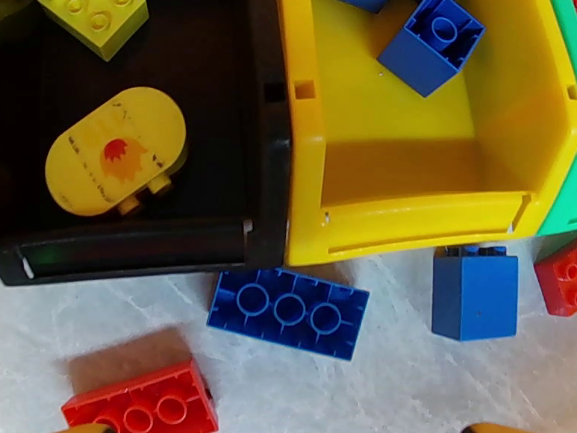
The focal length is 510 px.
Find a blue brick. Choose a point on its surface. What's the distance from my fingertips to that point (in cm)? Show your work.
Where the fingertips would meet: at (249, 427), depth ≈ 9.2 cm
Blue brick: at (283, 307), depth ≈ 21.1 cm
Forward = object depth - fingertip depth = 21.1 - 9.2 = 11.9 cm
Right of the fingertips ≈ 0.9 cm
Down from the fingertips ≈ 0.2 cm
Distance = sqrt(forward^2 + right^2 + down^2) = sqrt(11.9^2 + 0.9^2 + 0.2^2) = 11.9 cm
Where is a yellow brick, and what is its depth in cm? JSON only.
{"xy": [101, 10], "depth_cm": 21.3}
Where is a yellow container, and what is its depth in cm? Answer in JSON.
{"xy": [393, 169], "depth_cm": 23.9}
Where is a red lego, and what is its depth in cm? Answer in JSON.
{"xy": [163, 408], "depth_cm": 19.8}
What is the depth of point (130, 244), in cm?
18.4
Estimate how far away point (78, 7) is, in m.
0.209
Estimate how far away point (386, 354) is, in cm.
23.2
